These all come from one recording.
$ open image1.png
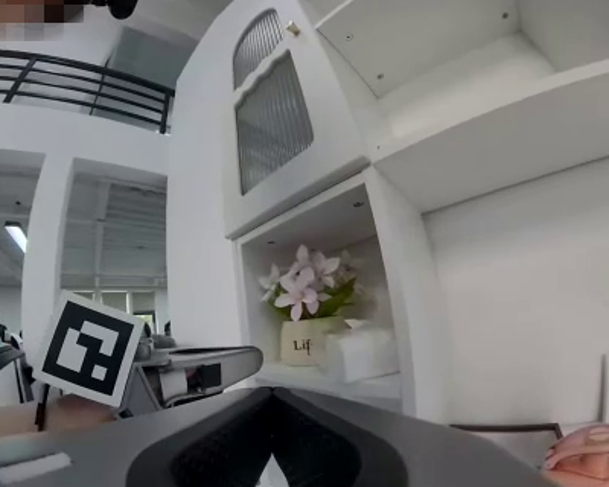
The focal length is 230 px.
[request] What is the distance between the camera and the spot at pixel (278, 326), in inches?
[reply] 16.8 inches
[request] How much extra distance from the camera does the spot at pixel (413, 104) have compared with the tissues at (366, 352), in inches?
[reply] 8.9 inches
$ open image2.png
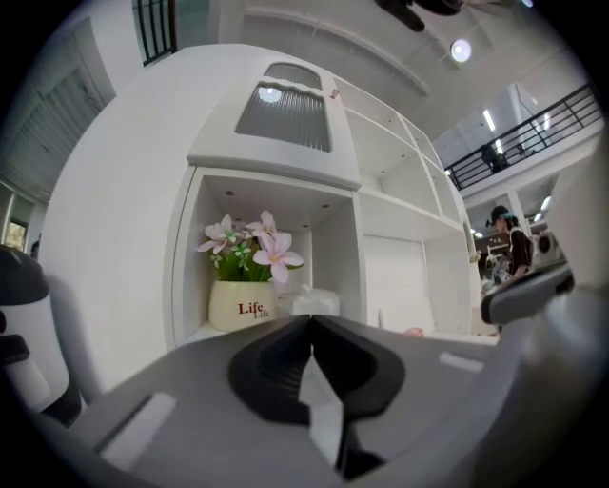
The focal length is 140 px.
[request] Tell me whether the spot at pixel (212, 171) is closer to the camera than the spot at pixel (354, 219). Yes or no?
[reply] Yes
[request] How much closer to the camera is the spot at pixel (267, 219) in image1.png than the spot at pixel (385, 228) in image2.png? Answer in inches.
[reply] 4.1 inches
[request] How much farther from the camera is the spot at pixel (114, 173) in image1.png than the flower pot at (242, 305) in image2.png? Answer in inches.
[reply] 52.0 inches
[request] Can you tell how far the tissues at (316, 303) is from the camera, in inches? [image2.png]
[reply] 8.1 inches
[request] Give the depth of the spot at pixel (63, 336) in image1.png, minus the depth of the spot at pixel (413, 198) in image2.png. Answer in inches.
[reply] -16.2 inches
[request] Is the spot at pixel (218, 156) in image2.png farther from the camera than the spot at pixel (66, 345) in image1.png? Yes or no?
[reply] Yes
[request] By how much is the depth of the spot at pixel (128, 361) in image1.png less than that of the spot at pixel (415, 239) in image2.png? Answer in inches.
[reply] 20.6 inches
